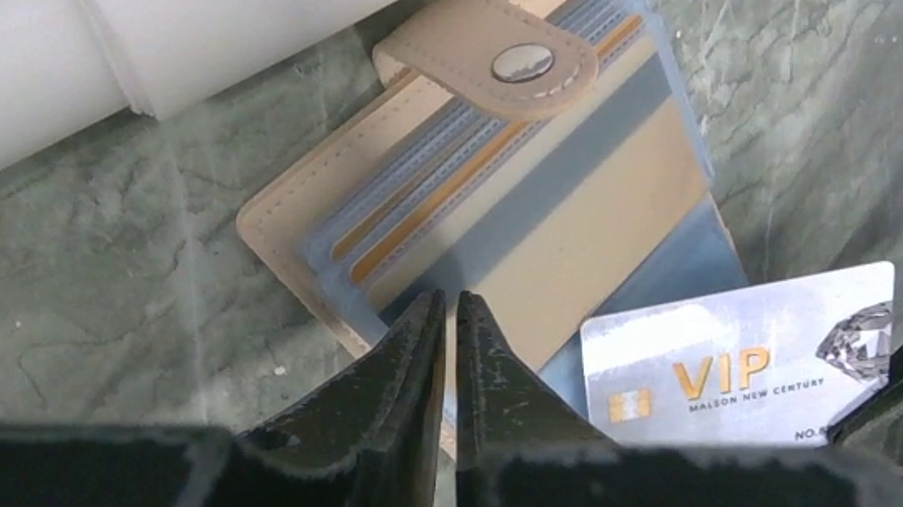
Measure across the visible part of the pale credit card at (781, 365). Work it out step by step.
Real span ≈ 8.5 cm
Edges: (589, 403), (891, 345)
Span in pixels = √((891 − 589)² + (403 − 345)²) = 308 px
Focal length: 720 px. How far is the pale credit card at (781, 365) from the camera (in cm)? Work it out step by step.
Depth = focal length × real span / span in pixels = 720 × 8.5 / 308 = 19.9 cm
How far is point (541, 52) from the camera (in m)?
0.113
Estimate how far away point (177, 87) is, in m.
0.102
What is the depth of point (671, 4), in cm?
18.4
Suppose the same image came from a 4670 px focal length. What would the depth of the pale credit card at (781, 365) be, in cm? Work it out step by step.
Depth = focal length × real span / span in pixels = 4670 × 8.5 / 308 = 128.9 cm
